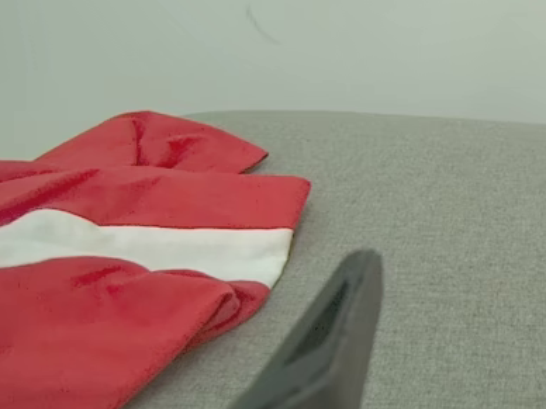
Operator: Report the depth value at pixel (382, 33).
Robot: 23.7 inches
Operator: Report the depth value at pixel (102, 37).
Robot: 27.2 inches
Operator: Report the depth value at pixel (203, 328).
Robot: 10.4 inches
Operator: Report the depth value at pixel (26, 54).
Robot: 28.5 inches
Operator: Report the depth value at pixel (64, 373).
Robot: 9.7 inches
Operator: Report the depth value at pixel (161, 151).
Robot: 15.6 inches
